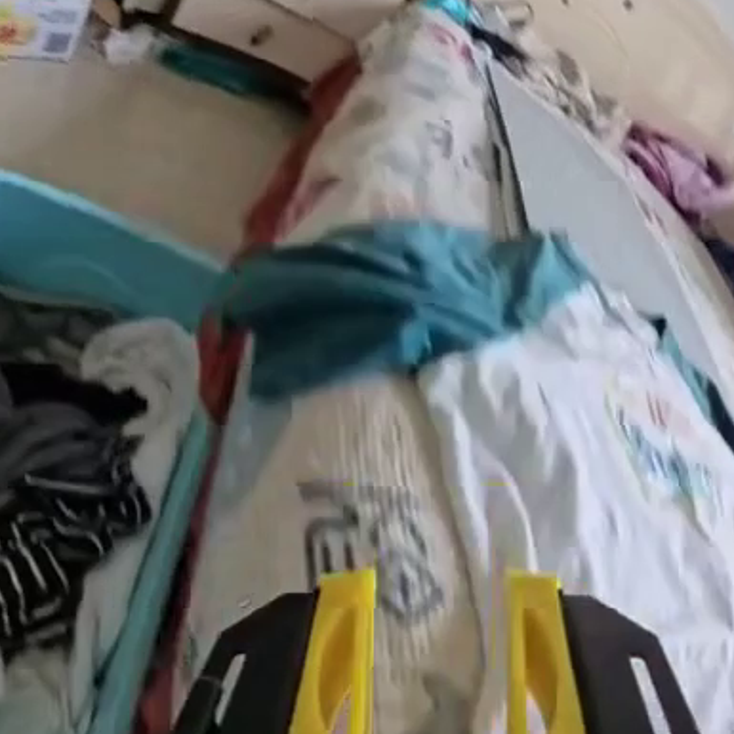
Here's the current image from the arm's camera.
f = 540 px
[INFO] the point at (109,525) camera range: 41 cm.
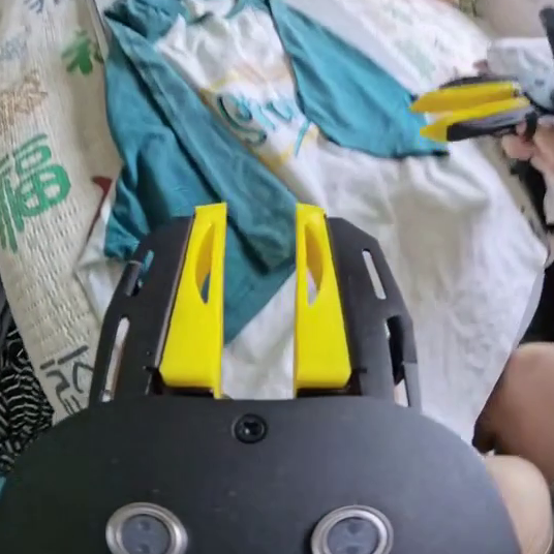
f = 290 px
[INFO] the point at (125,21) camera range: 25 cm.
